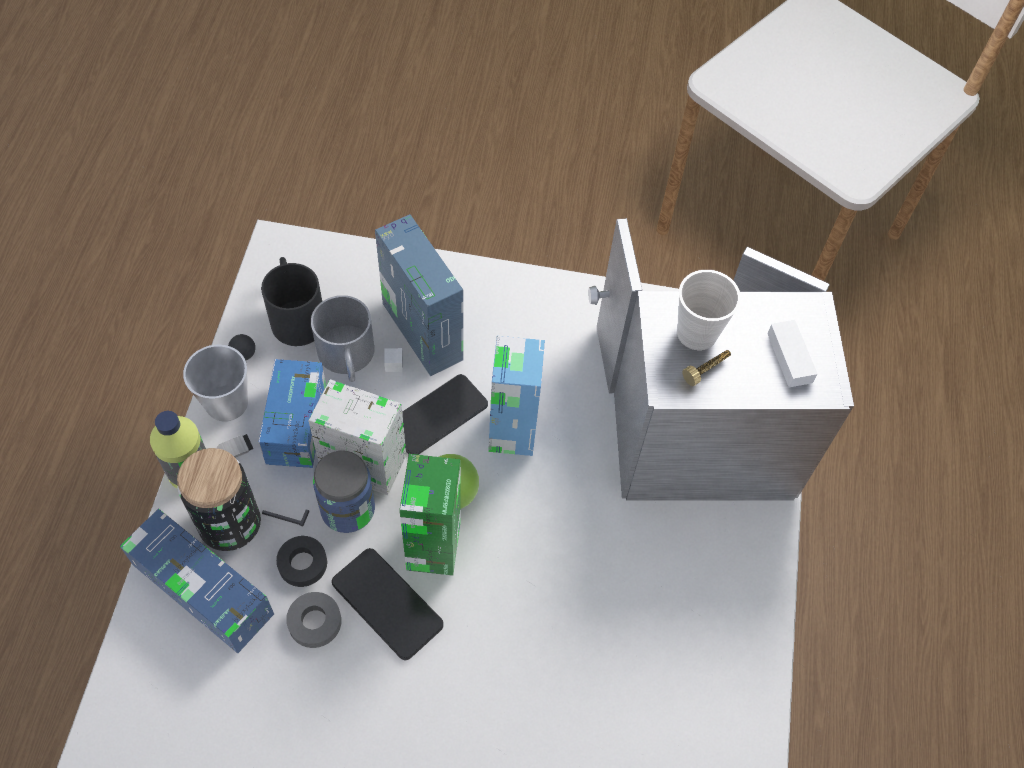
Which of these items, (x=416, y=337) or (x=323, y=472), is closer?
(x=323, y=472)

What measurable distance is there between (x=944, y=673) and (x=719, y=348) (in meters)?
1.06

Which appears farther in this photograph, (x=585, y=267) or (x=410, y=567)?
(x=585, y=267)

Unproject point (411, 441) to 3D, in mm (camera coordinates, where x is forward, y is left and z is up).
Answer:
(1631, 144, -82)

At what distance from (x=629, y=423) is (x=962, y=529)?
1.06 m

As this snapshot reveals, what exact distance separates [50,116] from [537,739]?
2.02m

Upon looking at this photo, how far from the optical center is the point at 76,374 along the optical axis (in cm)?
236.3

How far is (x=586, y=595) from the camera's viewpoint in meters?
1.53

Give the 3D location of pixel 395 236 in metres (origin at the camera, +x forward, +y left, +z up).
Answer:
(1.592, 0.163, 0.206)

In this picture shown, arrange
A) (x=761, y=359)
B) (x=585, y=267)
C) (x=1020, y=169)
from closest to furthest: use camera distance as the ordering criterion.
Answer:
(x=761, y=359), (x=585, y=267), (x=1020, y=169)

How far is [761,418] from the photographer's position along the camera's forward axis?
4.597 feet

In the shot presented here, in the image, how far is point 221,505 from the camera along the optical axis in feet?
4.69

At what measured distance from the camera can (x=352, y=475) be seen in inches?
58.42

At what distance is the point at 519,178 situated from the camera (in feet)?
8.77

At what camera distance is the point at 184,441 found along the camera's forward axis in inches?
58.94

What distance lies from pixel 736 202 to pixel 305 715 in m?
1.68

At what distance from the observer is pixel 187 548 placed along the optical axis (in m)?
1.47
